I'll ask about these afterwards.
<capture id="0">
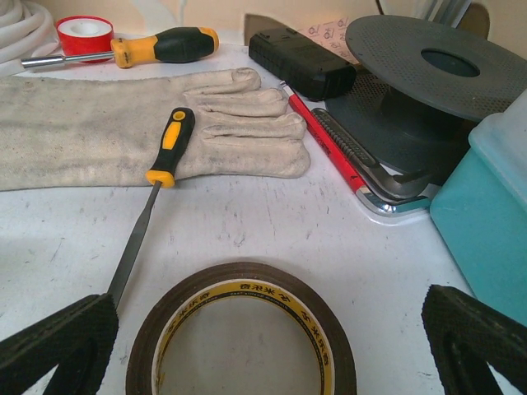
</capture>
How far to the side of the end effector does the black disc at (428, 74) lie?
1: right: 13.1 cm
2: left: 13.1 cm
1
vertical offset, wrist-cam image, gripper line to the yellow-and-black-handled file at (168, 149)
Up: 0.8 cm.
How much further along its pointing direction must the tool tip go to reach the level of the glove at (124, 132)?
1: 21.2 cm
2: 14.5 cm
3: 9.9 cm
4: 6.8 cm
2
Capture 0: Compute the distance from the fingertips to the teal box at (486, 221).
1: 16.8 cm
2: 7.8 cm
1
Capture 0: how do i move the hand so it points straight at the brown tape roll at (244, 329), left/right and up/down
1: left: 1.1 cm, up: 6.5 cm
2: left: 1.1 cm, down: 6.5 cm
2
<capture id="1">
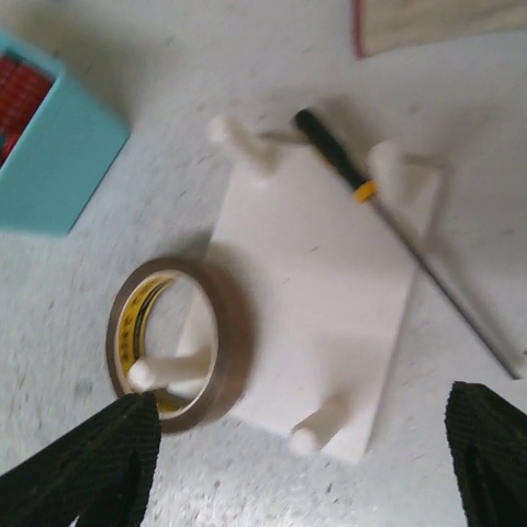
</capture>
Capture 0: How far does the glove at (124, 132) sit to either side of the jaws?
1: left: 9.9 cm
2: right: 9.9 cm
1
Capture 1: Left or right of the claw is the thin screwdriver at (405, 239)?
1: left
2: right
2
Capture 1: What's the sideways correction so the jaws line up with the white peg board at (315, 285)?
Right: 1.0 cm.
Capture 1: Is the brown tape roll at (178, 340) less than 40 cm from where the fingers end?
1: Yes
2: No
1
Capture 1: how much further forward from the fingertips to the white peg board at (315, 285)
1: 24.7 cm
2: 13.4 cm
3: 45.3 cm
2
